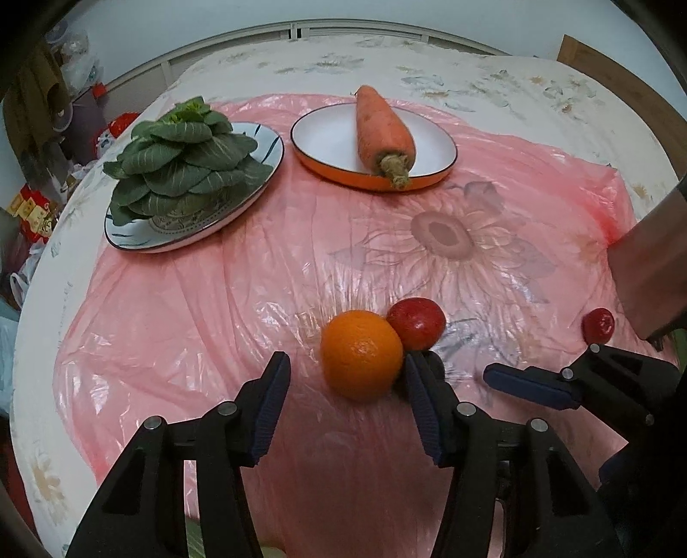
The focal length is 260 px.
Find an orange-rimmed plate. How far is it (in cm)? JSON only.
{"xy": [326, 141], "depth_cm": 23.7}
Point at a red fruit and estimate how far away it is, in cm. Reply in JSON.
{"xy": [415, 322], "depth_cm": 13.0}
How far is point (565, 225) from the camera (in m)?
0.206
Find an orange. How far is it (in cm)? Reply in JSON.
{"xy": [362, 354], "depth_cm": 11.2}
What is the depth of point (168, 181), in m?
0.136
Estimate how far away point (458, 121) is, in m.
0.287
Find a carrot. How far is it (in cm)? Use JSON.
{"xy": [382, 132], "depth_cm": 18.2}
